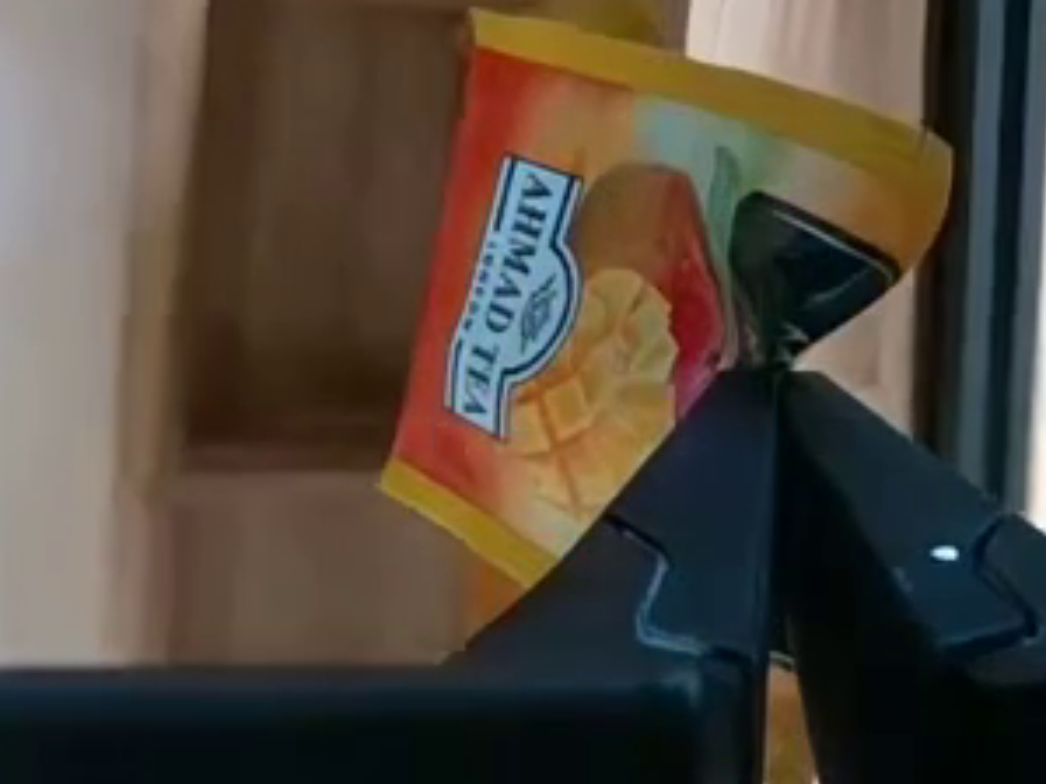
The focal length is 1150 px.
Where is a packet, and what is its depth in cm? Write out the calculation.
Pixel: (694, 208)
Endpoints: (510, 580), (726, 71)
Size in pixels = √((726 - 510)² + (580 - 71)²) = 553 px
True size ≈ 6.0 cm
Distance from the camera = focal length × true size / size in pixels = 1150 × 6.0 / 553 = 12.5 cm
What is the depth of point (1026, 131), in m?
0.24
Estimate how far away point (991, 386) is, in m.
0.25
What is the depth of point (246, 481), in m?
0.21
